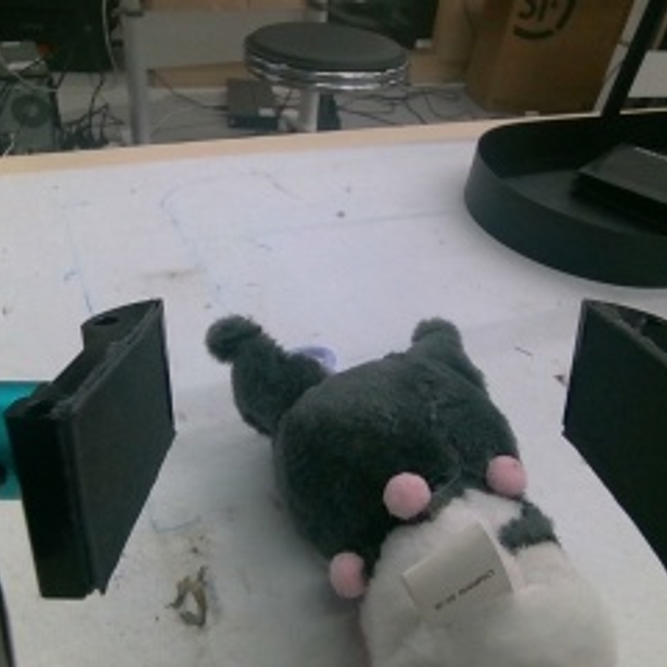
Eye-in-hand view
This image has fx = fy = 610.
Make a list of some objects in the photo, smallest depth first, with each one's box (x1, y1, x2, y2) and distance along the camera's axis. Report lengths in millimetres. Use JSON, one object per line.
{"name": "gray plush toy", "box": [206, 317, 614, 667], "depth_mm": 143}
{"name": "black round stool", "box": [245, 22, 409, 131], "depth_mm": 1041}
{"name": "brown cardboard box", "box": [467, 0, 634, 114], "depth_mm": 2366}

